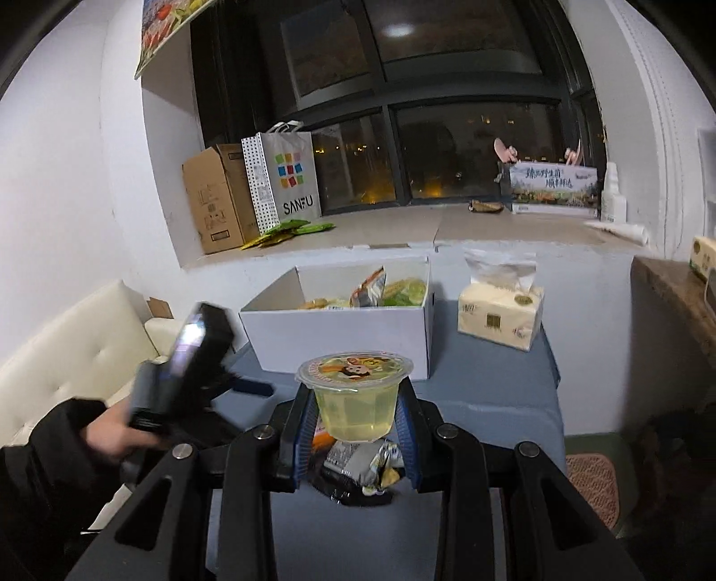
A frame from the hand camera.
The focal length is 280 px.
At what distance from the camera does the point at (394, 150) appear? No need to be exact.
92cm
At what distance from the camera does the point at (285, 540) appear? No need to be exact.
20cm
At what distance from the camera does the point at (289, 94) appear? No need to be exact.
108cm
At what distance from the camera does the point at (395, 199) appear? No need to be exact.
105cm
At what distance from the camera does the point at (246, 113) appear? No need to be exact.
106cm
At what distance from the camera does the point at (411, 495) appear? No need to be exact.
22cm
